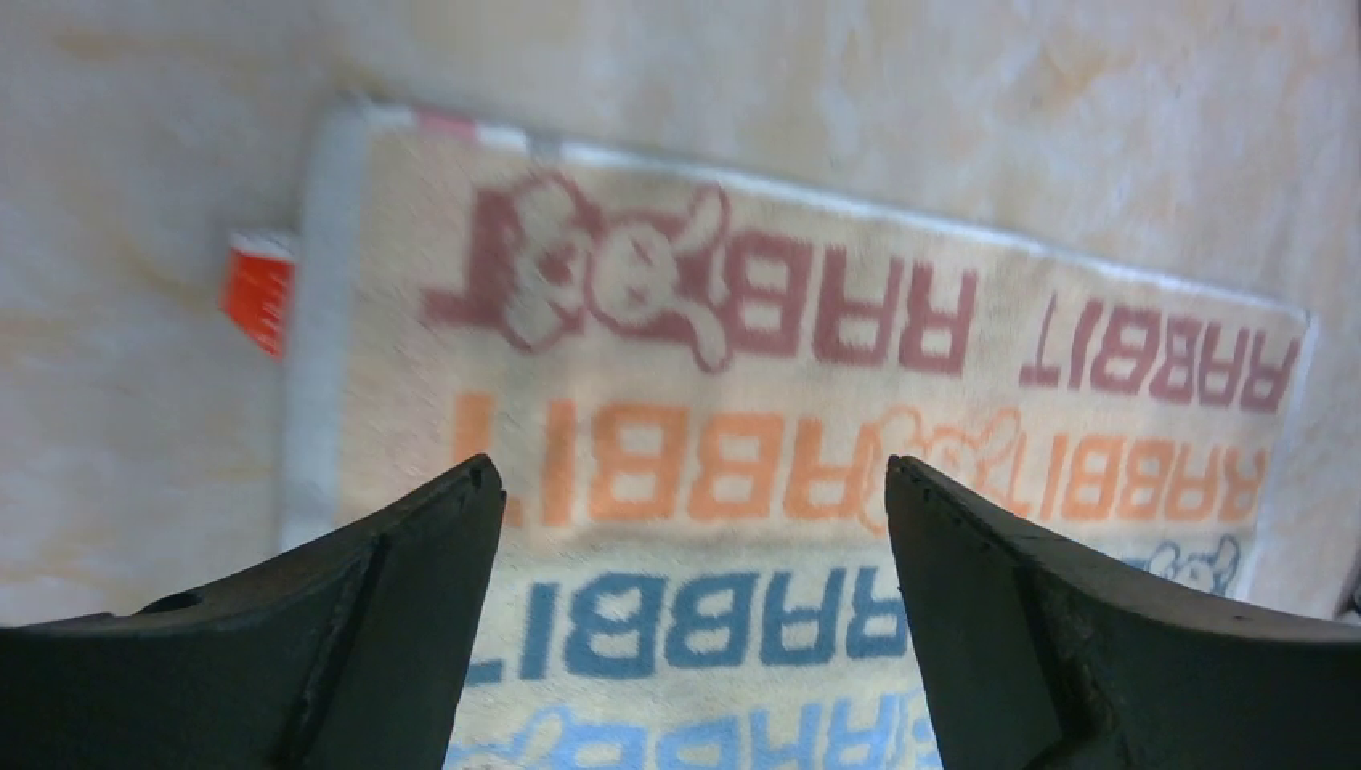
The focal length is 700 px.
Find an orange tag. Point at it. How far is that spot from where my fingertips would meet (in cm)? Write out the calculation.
Where the fingertips would meet: at (692, 475), depth ≈ 14.9 cm
Orange tag: at (257, 289), depth ≈ 18.4 cm
Forward = object depth - fingertip depth = 18.4 - 14.9 = 3.5 cm
Right of the fingertips ≈ -11.6 cm
Down from the fingertips ≈ -4.5 cm
Straight-line distance = √(forward² + right² + down²) = √(3.5² + (-11.6)² + (-4.5)²) = 12.9 cm
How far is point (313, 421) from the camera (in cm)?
19.6
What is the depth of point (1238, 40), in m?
0.319
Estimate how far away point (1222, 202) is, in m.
0.335
